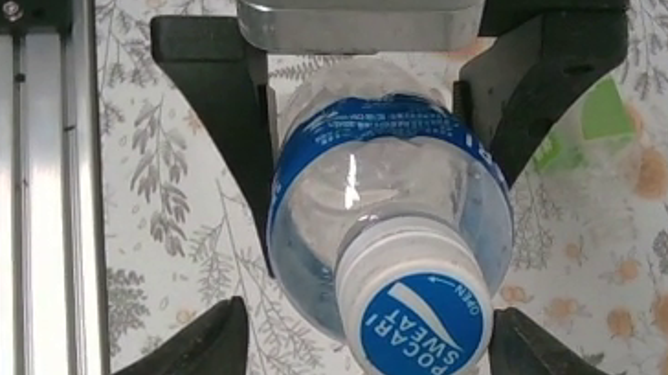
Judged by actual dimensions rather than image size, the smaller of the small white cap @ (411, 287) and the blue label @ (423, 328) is the blue label.
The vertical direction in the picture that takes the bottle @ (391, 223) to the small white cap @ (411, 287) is down.
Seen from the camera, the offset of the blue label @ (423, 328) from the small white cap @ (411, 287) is 0.2 centimetres to the right, 0.8 centimetres down and 0.2 centimetres forward.
